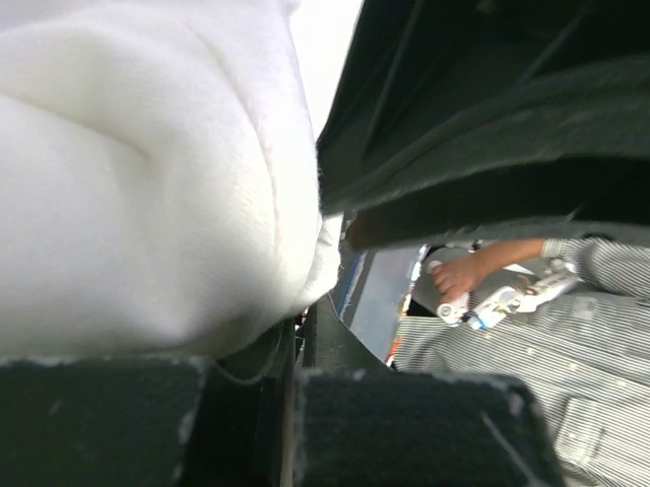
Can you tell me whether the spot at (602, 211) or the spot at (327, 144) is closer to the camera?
spot at (602, 211)
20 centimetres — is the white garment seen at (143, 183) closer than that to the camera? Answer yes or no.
yes
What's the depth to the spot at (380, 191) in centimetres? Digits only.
10.2
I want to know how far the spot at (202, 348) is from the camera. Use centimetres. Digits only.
8.9
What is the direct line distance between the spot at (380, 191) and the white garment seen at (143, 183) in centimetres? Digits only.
5.6
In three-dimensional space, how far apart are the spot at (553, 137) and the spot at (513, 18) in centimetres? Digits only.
3.2
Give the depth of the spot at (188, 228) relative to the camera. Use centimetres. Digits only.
8.3
